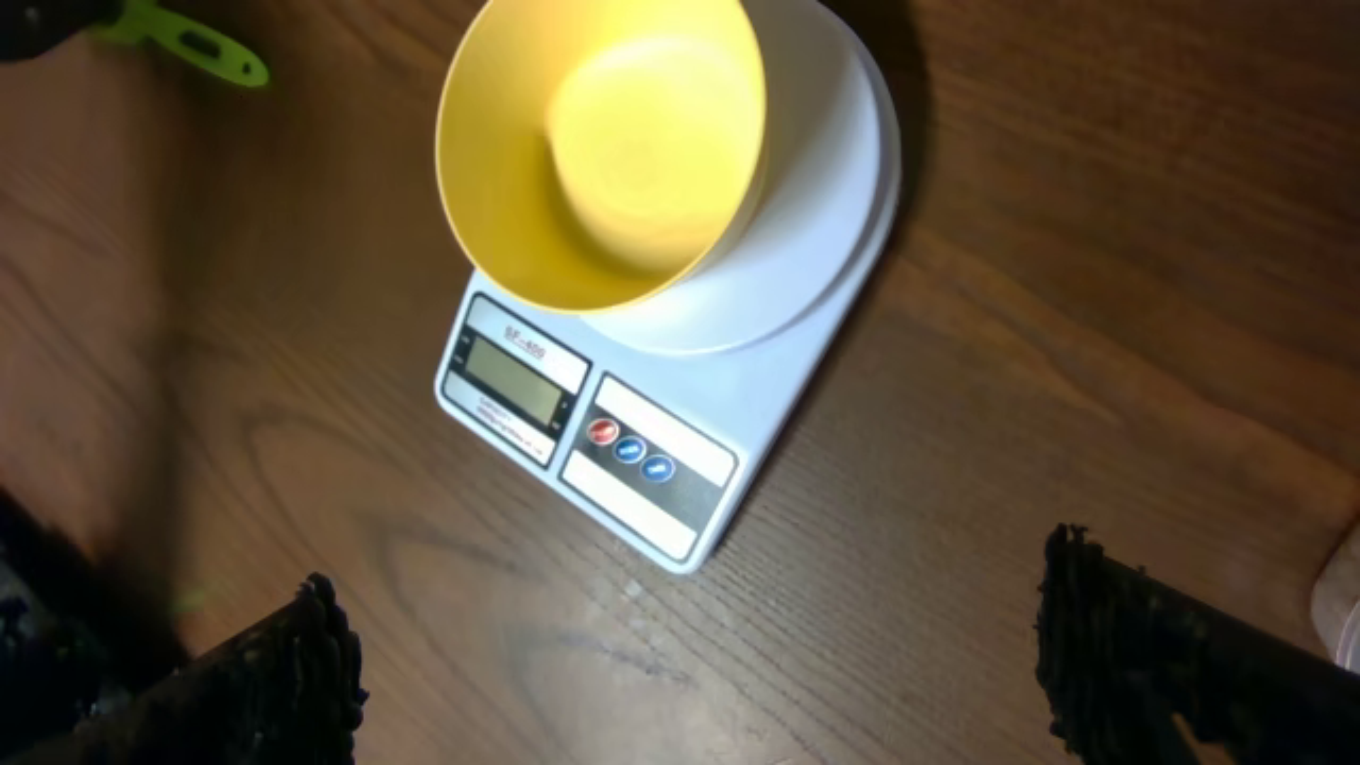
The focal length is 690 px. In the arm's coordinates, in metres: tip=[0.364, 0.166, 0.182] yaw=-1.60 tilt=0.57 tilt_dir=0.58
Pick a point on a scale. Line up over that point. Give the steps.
Scale: pixel (630, 400)
Where the gripper would land: (842, 481)
Offset right in the picture ≈ -0.082 m
Offset up in the picture ≈ 0.032 m
Picture right, in the arm's axes = (cos(yaw), sin(yaw)) = (cos(-1.60), sin(-1.60)) = (-0.029, -1.000)
Picture up, in the arm's axes = (-sin(yaw), cos(yaw)) = (1.000, -0.029)
Move = offset right · picture right + offset up · picture up = -0.082 · (-0.029, -1.000) + 0.032 · (1.000, -0.029) = (0.034, 0.081) m
Target = tip + move = (0.364, 0.166) + (0.034, 0.081) = (0.398, 0.247) m
Distance to move = √(0.034² + 0.081²) = 0.088 m
Lined up before the move (within 0.02 m)? 0.088 ≥ 0.02, so no
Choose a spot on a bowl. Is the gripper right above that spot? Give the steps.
Bowl: pixel (602, 105)
Where the gripper would land: (842, 481)
Offset right in the picture ≈ -0.081 m
Offset up in the picture ≈ 0.143 m
Picture right, in the arm's axes = (cos(yaw), sin(yaw)) = (cos(-1.60), sin(-1.60)) = (-0.029, -1.000)
Picture up, in the arm's axes = (-sin(yaw), cos(yaw)) = (1.000, -0.029)
Move = offset right · picture right + offset up · picture up = -0.081 · (-0.029, -1.000) + 0.143 · (1.000, -0.029) = (0.145, 0.077) m
Target = tip + move = (0.364, 0.166) + (0.145, 0.077) = (0.509, 0.243) m
Distance to move = √(0.145² + 0.077²) = 0.164 m
Lined up (within 0.02 m)? 0.164 ≥ 0.02, so no
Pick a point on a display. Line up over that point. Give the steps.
Display: pixel (494, 368)
Where the gripper would land: (842, 481)
Offset right in the picture ≈ -0.149 m
Offset up in the picture ≈ 0.046 m
Picture right, in the arm's axes = (cos(yaw), sin(yaw)) = (cos(-1.60), sin(-1.60)) = (-0.029, -1.000)
Picture up, in the arm's axes = (-sin(yaw), cos(yaw)) = (1.000, -0.029)
Move = offset right · picture right + offset up · picture up = -0.149 · (-0.029, -1.000) + 0.046 · (1.000, -0.029) = (0.050, 0.148) m
Target = tip + move = (0.364, 0.166) + (0.050, 0.148) = (0.414, 0.314) m
Distance to move = √(0.050² + 0.148²) = 0.156 m
Lined up before the move (within 0.02 m)? 0.156 ≥ 0.02, so no
